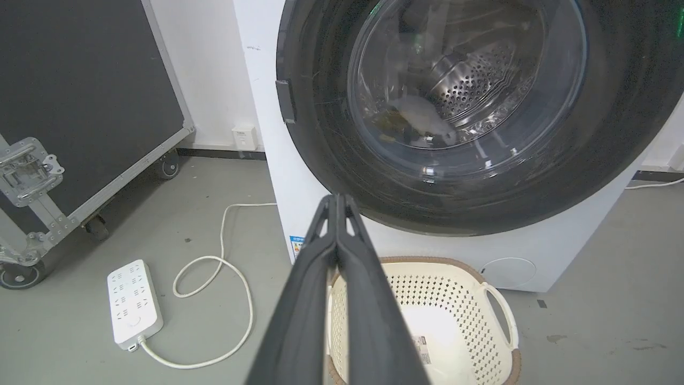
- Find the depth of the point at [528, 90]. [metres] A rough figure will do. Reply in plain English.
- 0.36 meters, roughly.
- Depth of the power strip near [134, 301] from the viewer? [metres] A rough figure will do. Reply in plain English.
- The camera is 0.62 meters from the power strip near [134, 301].
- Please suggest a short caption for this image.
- Gripper facing a front-loading washing machine
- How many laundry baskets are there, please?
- There is one laundry basket.
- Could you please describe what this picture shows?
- A gripper points toward a white front-loading washing machine with a cream perforated basket in front of it, while a white power strip and a black wheeled case sit on the grey floor to the left.
